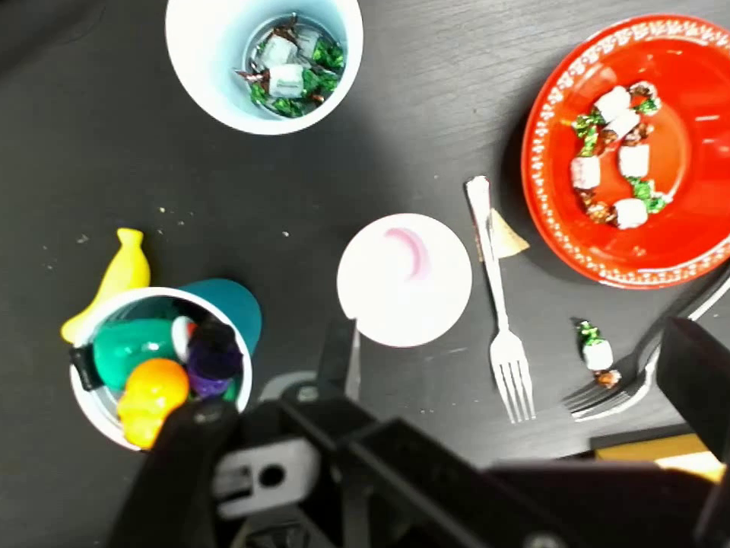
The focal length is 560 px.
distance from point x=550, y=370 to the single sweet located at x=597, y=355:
4 cm
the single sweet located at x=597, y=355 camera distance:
43 cm
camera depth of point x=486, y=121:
40 cm
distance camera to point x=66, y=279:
43 cm
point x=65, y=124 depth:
41 cm
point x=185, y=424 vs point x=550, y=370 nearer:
point x=185, y=424
